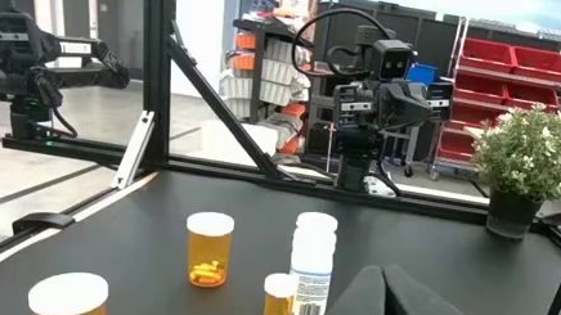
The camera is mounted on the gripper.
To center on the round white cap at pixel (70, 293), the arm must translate left.
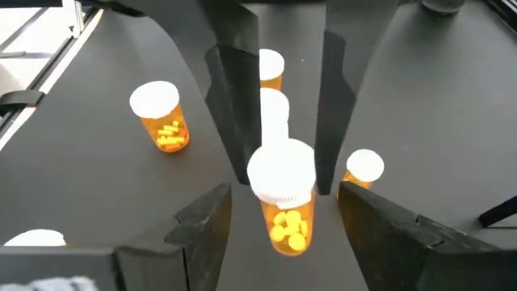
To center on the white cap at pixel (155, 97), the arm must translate left.
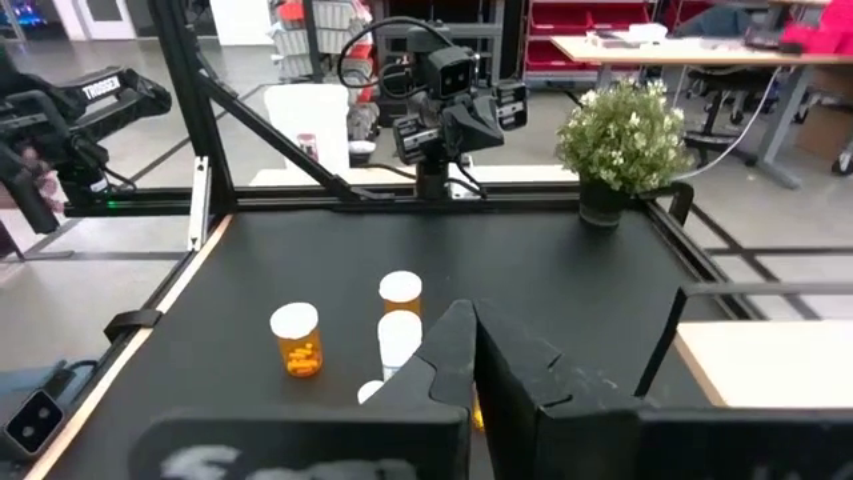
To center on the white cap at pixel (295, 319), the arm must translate left.
